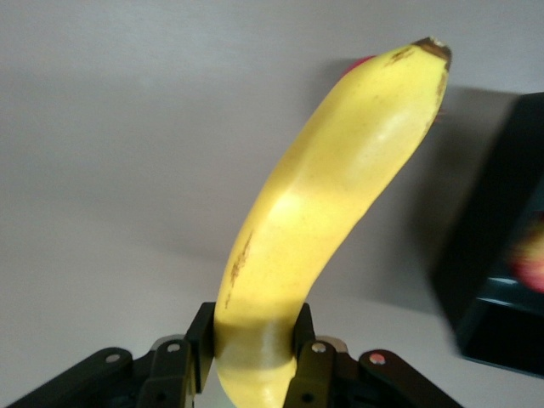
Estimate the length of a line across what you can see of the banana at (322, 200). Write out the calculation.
True size ≈ 16.0 cm
Endpoints: (223, 388), (405, 45)
Apparent size = √((405 - 223)² + (388 - 45)²) = 388 px
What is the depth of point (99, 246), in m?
0.41
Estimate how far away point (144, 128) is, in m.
0.35
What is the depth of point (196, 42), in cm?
31.7
